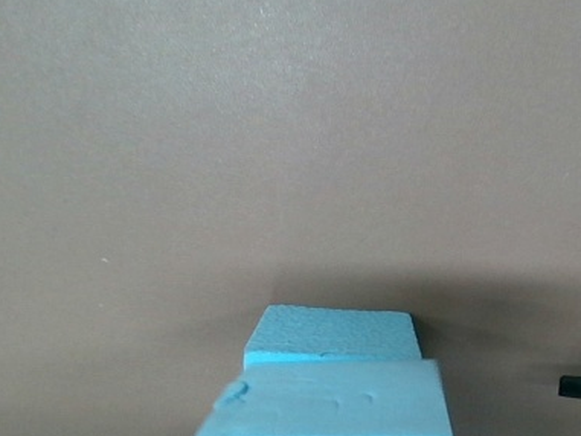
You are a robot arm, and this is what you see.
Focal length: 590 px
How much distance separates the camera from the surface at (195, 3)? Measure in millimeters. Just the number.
236

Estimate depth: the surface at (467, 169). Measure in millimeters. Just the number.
232

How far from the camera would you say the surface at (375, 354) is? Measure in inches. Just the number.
7.5

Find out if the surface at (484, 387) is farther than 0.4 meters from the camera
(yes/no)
No.

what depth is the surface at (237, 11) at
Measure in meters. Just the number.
0.234

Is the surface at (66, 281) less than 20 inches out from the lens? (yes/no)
Yes.

